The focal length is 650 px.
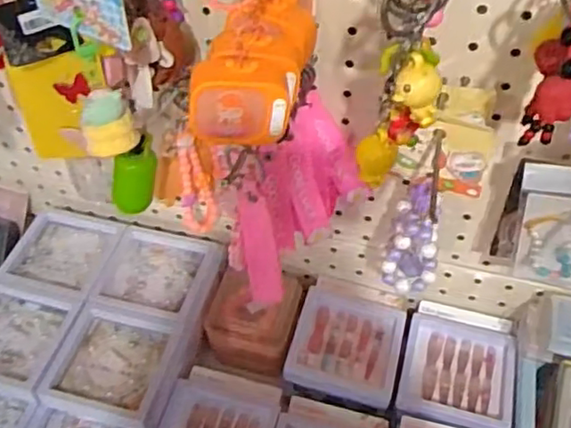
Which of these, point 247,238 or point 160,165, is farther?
point 160,165

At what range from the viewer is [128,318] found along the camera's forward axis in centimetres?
54.8

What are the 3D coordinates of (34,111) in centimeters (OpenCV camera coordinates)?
(-17.1, -7.0, 43.7)

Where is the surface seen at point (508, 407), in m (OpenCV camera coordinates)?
(0.178, 0.155, 0.536)

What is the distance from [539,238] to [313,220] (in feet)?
0.488

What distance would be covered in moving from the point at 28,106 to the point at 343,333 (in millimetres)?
320

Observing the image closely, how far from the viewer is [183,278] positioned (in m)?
0.574

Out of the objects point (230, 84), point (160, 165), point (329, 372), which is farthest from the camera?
point (329, 372)

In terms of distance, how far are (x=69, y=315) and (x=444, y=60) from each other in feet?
1.160

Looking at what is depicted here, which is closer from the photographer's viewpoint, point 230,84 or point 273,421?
point 230,84

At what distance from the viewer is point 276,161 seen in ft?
1.391

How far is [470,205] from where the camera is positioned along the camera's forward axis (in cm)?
50.5

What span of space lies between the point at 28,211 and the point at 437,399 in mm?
424

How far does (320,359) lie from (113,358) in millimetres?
172

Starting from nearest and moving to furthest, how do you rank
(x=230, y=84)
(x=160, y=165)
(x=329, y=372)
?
1. (x=230, y=84)
2. (x=160, y=165)
3. (x=329, y=372)

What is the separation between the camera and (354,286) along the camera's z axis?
0.610 meters

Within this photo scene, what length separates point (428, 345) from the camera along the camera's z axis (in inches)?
22.70

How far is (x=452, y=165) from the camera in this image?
0.393 m

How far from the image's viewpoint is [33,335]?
1.755 feet

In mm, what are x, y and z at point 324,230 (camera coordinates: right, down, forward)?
(28, 11, 468)

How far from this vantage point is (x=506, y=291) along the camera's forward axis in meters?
0.562

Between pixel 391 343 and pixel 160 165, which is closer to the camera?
pixel 160 165

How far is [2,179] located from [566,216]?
508 mm
